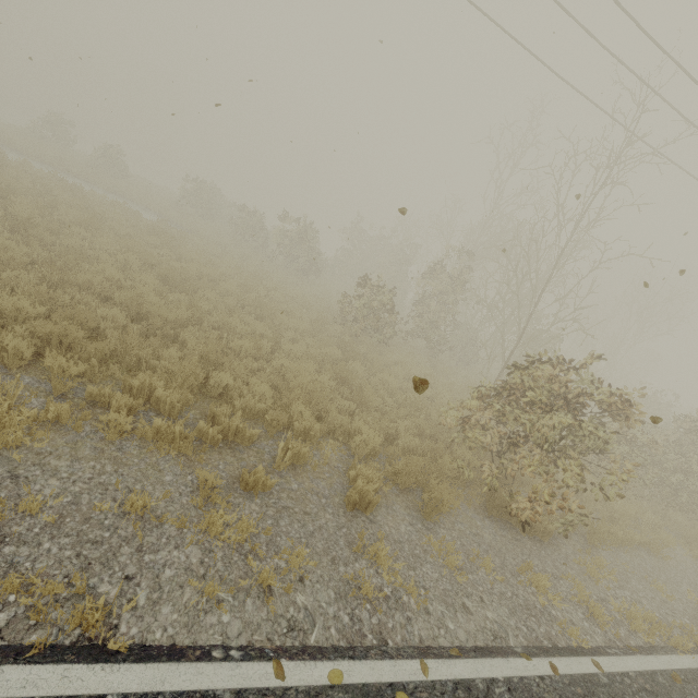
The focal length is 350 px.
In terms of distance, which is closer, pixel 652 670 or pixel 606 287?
pixel 652 670

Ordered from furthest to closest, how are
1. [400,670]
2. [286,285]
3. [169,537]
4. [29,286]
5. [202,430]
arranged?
[286,285] → [29,286] → [202,430] → [169,537] → [400,670]

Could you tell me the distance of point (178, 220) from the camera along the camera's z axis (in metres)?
22.0

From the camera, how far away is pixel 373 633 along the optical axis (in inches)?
133

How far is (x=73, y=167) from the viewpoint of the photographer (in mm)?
21047

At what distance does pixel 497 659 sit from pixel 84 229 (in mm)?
13486

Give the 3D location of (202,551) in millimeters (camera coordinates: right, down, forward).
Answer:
(-1437, 1981, 3418)

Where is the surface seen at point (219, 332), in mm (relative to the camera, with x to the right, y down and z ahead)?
(-3090, -404, 8344)

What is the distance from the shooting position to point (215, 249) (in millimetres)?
16672

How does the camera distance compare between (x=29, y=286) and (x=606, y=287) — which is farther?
(x=606, y=287)

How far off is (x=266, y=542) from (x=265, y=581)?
0.53 metres

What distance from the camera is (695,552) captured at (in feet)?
29.7

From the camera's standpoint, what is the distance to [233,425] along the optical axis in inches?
192

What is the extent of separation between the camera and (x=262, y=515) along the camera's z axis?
4066mm

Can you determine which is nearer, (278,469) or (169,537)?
(169,537)

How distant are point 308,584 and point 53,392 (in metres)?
3.86

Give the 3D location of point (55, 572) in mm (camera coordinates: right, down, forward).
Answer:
(-2309, 1752, 2742)

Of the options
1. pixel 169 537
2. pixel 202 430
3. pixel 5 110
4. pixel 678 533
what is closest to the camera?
pixel 169 537

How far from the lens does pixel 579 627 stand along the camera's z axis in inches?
180

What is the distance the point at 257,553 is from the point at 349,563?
3.61 feet

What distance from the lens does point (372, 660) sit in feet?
10.0

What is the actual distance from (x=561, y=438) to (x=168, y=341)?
771 cm
